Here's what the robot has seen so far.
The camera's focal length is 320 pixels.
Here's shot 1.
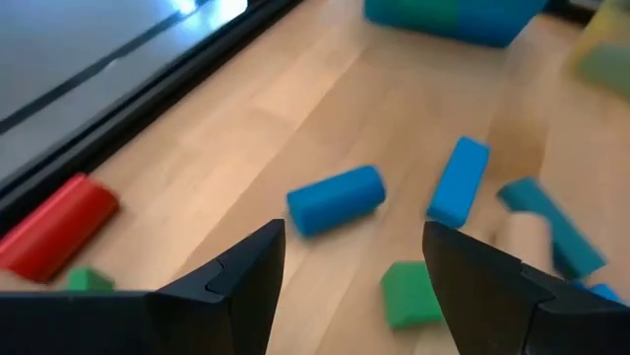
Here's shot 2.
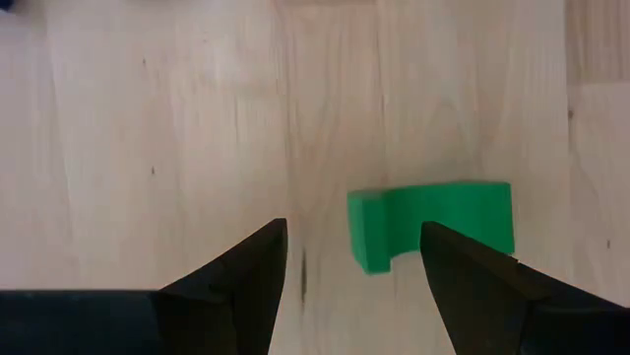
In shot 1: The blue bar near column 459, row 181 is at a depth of 22 cm.
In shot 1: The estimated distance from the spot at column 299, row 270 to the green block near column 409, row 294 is 7 cm.
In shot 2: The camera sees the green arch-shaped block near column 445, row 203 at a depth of 13 cm.
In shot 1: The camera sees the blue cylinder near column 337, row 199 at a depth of 20 cm.
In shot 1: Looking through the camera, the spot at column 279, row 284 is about 10 cm away.
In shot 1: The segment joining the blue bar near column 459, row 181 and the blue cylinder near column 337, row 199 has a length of 9 cm.
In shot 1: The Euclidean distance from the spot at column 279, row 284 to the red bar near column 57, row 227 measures 16 cm.
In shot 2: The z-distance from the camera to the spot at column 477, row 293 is 7 cm.
